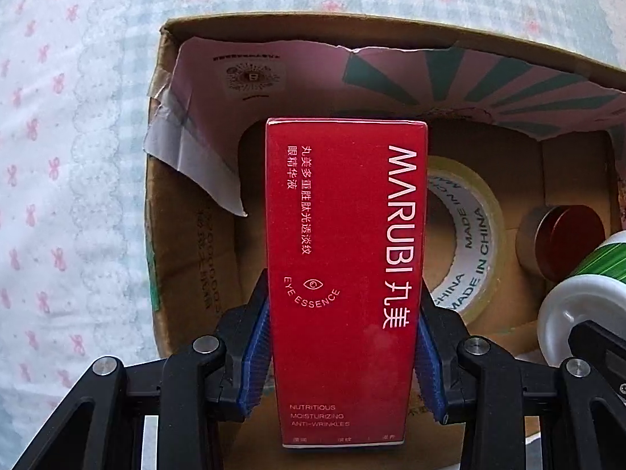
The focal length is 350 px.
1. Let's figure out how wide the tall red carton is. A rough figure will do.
4 cm.
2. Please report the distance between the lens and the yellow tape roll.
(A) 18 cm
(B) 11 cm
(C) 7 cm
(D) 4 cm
A
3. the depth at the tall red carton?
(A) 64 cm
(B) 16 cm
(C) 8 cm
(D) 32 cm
C
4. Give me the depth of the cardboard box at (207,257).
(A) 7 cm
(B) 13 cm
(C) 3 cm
B
